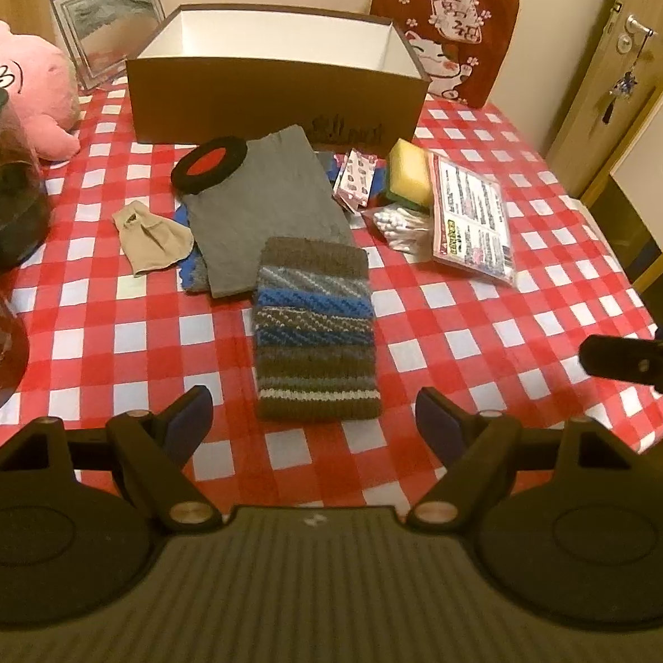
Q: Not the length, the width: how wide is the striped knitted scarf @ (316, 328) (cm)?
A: Approximately 9.8 centimeters.
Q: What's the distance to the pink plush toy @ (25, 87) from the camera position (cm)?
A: Approximately 35.2 centimeters.
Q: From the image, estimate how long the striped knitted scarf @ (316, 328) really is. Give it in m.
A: Approximately 0.143 meters.
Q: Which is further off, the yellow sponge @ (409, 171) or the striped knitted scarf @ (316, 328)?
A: The yellow sponge.
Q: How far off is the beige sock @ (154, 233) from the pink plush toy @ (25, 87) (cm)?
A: Approximately 26.1 centimeters.
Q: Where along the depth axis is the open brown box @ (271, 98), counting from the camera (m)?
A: Approximately 0.435 meters.
